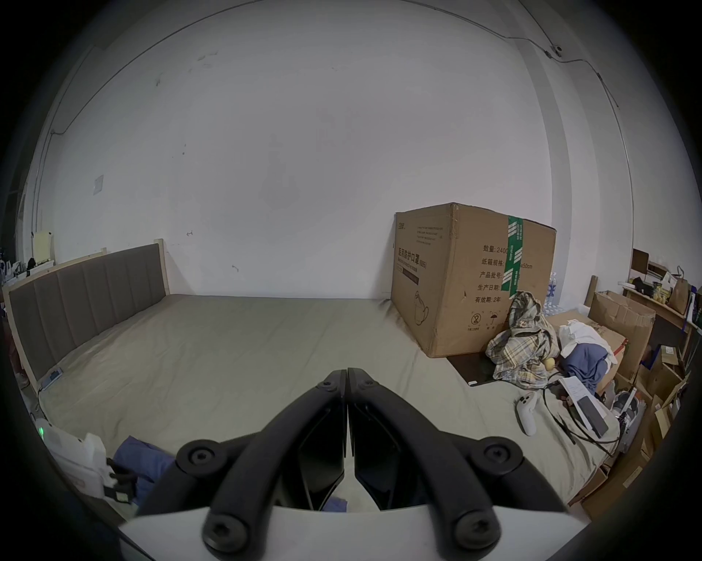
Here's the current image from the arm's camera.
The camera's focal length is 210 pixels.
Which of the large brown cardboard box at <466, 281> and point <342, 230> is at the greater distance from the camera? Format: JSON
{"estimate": "point <342, 230>"}
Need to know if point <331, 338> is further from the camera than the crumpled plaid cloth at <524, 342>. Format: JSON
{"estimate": true}
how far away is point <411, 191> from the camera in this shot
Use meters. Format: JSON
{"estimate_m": 1.05}
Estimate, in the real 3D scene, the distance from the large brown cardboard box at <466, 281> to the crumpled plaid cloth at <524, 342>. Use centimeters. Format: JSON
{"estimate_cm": 27}
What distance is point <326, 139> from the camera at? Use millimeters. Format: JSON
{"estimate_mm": 952}
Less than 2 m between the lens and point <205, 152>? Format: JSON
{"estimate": true}
